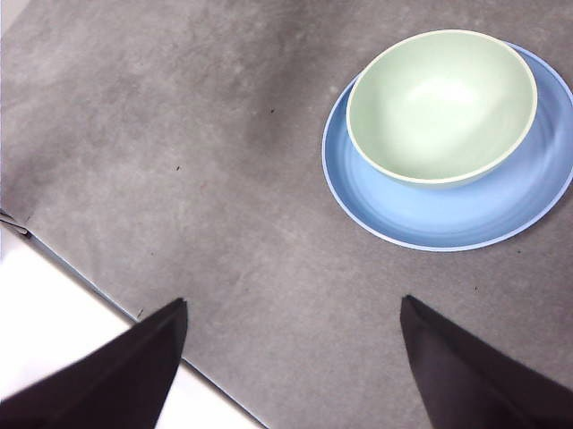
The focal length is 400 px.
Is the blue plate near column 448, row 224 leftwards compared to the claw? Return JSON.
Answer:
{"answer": false}
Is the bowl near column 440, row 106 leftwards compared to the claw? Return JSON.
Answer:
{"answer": false}
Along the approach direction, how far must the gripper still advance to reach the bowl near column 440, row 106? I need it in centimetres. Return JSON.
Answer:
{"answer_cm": 27.4}
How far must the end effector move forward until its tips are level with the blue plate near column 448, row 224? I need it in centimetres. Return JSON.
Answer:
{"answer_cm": 19.9}
